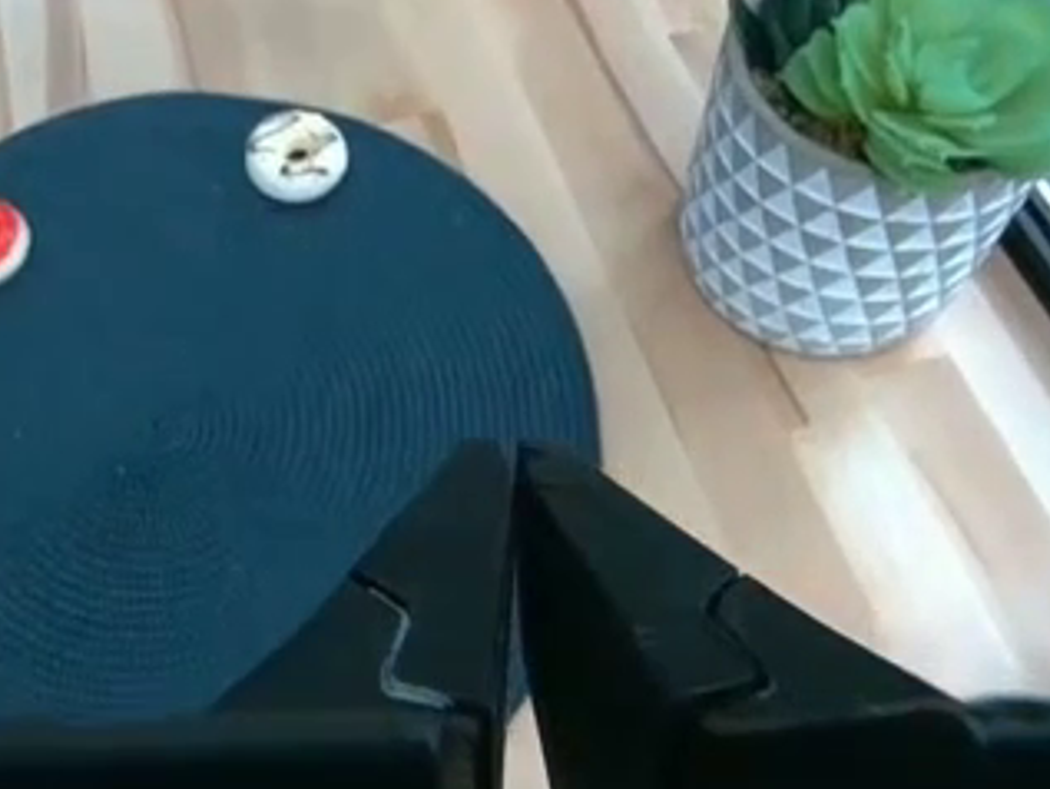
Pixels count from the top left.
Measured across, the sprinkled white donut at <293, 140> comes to 5 centimeters.
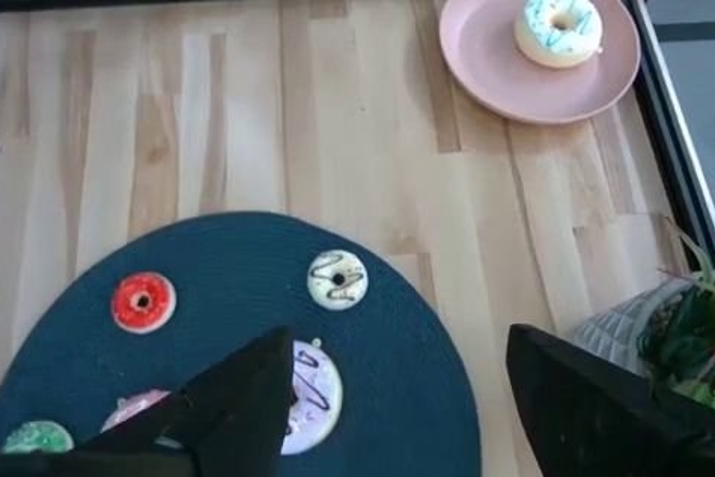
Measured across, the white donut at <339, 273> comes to 5 centimeters.
